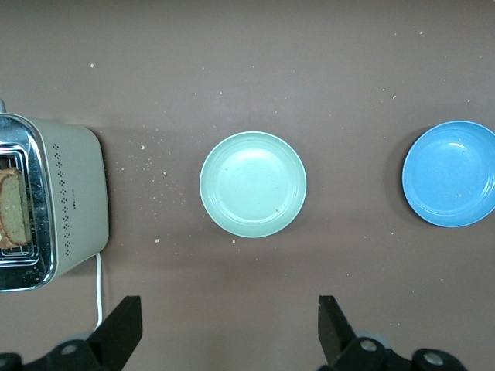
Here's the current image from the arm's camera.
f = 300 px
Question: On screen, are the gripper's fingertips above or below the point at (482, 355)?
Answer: above

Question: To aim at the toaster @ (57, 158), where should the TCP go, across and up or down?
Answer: left: 27 centimetres and up: 8 centimetres

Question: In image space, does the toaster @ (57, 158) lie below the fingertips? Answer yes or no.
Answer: no

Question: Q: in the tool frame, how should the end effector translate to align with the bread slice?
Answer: left: 30 centimetres and up: 1 centimetre

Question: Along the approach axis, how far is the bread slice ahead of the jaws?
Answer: 23 centimetres

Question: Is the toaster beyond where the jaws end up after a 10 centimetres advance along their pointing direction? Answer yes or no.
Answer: yes

